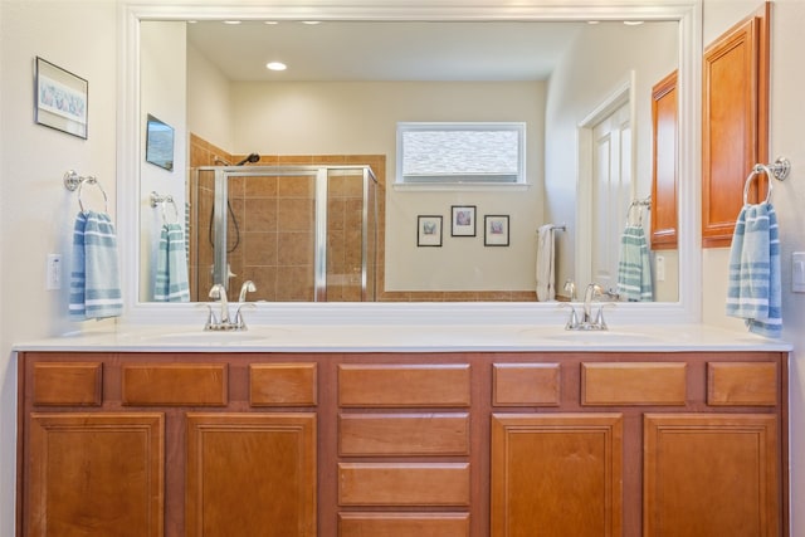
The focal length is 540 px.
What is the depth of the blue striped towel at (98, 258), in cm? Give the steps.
Edge pixels: (95, 211), (95, 319)
Actual size ≈ 38.0 cm
Size in pixels = 319 - 211 = 108 px
Depth = focal length × actual size / size in pixels = 540 × 38.0 / 108 = 190.0 cm
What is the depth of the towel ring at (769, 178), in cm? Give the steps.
Edge pixels: (762, 163), (762, 202)
Actual size ≈ 12.9 cm
Size in pixels = 202 - 163 = 39 px
Depth = focal length × actual size / size in pixels = 540 × 12.9 / 39 = 178.6 cm
